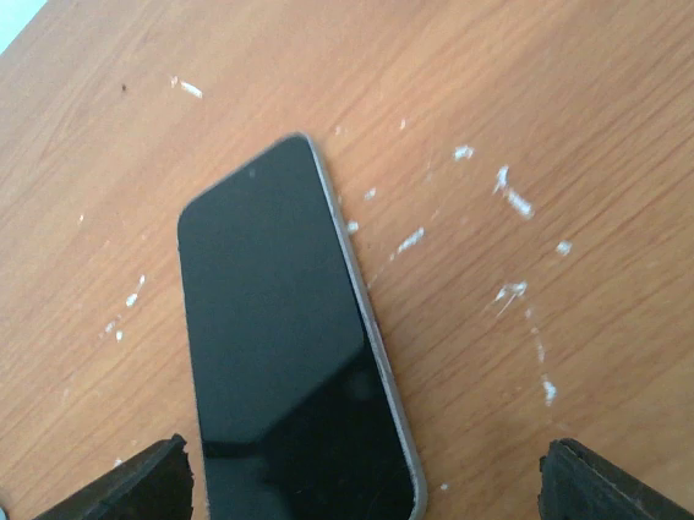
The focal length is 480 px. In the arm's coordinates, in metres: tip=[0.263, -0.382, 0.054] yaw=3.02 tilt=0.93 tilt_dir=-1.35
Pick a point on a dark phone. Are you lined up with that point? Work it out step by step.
Dark phone: pixel (289, 355)
Where the gripper would land if lowered straight down: (421, 480)
Gap right in the picture: about -0.042 m
Gap up in the picture: about 0.039 m
Picture right, in the arm's axes = (cos(yaw), sin(yaw)) = (cos(3.02), sin(3.02)) = (-0.993, 0.121)
Picture up, in the arm's axes = (-sin(yaw), cos(yaw)) = (-0.121, -0.993)
Move = gap right * picture right + gap up * picture up = -0.042 * (-0.993, 0.121) + 0.039 * (-0.121, -0.993) = (0.037, -0.044) m
Target = tip + move = (0.263, -0.382) + (0.037, -0.044) = (0.300, -0.426) m
Distance to move = sqrt(0.037^2 + (-0.044)^2) = 0.057 m
Lined up (within 0.02 m)? 0.057 >= 0.02, so no
